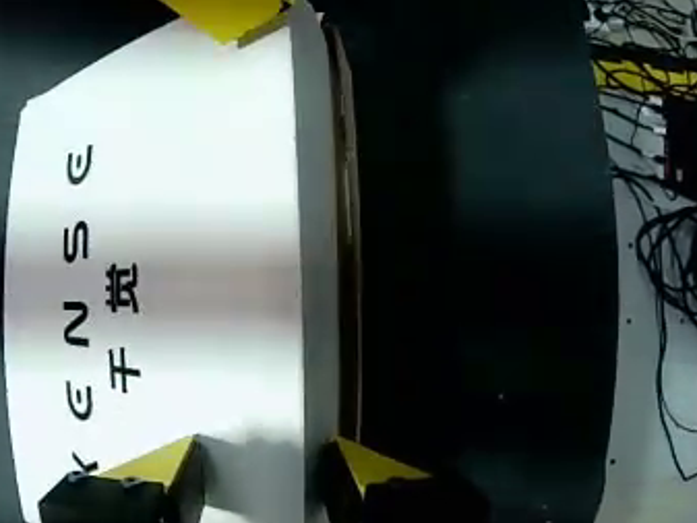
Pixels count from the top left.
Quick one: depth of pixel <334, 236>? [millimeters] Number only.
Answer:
112
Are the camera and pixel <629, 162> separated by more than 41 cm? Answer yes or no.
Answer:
Yes.
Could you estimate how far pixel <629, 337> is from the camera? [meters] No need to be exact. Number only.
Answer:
0.72
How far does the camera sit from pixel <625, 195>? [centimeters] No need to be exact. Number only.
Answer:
74
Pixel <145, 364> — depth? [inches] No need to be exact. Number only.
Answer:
4
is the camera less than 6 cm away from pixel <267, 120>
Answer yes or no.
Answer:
No.
